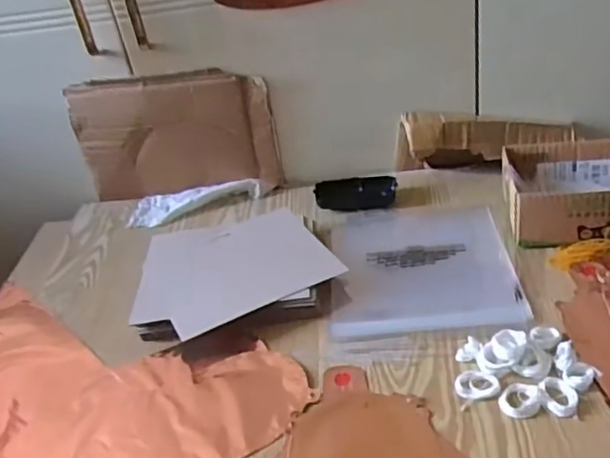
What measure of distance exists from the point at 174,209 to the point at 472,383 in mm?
510

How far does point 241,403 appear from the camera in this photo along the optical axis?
1.859 feet

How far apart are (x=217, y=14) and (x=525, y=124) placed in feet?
1.46

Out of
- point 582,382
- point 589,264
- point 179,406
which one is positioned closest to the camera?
point 582,382

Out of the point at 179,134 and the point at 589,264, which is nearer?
the point at 589,264

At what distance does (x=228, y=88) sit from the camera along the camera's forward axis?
83.8 cm

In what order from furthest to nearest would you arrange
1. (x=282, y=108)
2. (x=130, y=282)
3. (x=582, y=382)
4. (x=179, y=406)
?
(x=282, y=108), (x=130, y=282), (x=179, y=406), (x=582, y=382)

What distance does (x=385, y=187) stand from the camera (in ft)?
2.75

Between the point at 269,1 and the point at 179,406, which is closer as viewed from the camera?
the point at 179,406

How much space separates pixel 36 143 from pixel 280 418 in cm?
107.2

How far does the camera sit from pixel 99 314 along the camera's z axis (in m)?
0.71

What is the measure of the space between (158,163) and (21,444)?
18.09 inches

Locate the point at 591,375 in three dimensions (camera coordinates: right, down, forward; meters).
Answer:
(0.251, 0.128, 0.516)

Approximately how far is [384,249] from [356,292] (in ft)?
0.30

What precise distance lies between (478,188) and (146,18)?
1.627ft

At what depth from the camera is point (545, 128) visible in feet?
2.73

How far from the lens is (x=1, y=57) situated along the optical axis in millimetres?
1283

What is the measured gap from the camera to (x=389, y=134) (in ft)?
2.88

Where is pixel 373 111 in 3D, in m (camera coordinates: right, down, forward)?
(0.098, -0.169, 0.862)

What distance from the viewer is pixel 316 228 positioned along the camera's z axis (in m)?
0.78

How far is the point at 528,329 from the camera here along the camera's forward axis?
1.922ft

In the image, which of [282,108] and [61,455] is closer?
[61,455]

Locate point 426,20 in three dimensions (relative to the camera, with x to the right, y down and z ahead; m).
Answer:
(0.164, -0.280, 0.804)
